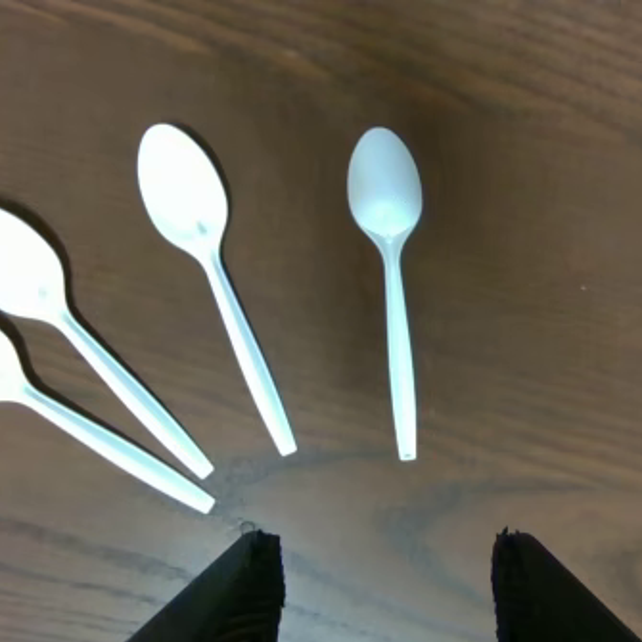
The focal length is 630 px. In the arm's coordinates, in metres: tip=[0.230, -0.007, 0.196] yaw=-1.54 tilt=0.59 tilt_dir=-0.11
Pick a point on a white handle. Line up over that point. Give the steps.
White handle: at (131, 458)
Going straight down, the gripper lands at: (336, 468)
Error right in the image ≈ -0.097 m
Error up in the image ≈ 0.004 m
Image right, in the arm's axes = (cos(yaw), sin(yaw)) = (cos(-1.54), sin(-1.54)) = (0.031, -1.000)
Image up, in the arm's axes = (-sin(yaw), cos(yaw)) = (1.000, 0.031)
Move = error right · image right + error up · image up = -0.097 · (0.031, -1.000) + 0.004 · (1.000, 0.031) = (0.001, 0.097) m
Goal = tip + move = (0.230, -0.007) + (0.001, 0.097) = (0.231, 0.090) m
Distance to move = √(0.001² + 0.097²) = 0.097 m
Lined up to begin with (within 0.02 m)? 0.097 ≥ 0.02, so no
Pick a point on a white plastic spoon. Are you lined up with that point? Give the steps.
White plastic spoon: at (6, 257)
Going straight down, the gripper lands at: (336, 468)
Error right in the image ≈ -0.158 m
Error up in the image ≈ 0.098 m
Image right, in the arm's axes = (cos(yaw), sin(yaw)) = (cos(-1.54), sin(-1.54)) = (0.031, -1.000)
Image up, in the arm's axes = (-sin(yaw), cos(yaw)) = (1.000, 0.031)
Move = error right · image right + error up · image up = -0.158 · (0.031, -1.000) + 0.098 · (1.000, 0.031) = (0.093, 0.161) m
Goal = tip + move = (0.230, -0.007) + (0.093, 0.161) = (0.323, 0.154) m
Distance to move = √(0.093² + 0.161²) = 0.186 m
Lined up (within 0.02 m)? 0.186 ≥ 0.02, so no
